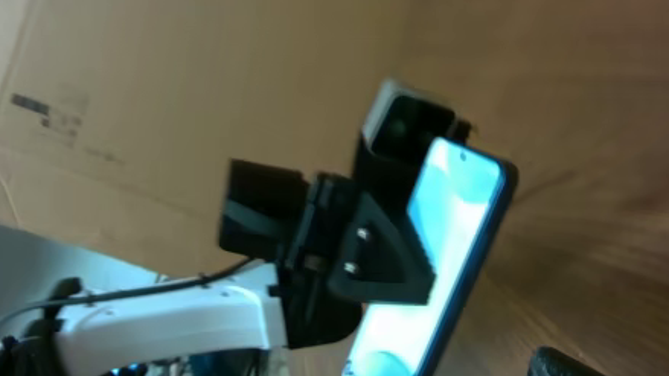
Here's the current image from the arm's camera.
- Relative to point [328, 241], how far back does point [459, 353] sit?
- 200 millimetres
- What depth does the camera see point [2, 73] at?
- 740 millimetres
- Tell me which of point [364, 279] and point [614, 210] sits nearer to the lens.
- point [364, 279]
- Distance of point [585, 122] from the lens?
- 439 millimetres
- How far is point [92, 364] from me, looking through this camera?
- 370 millimetres
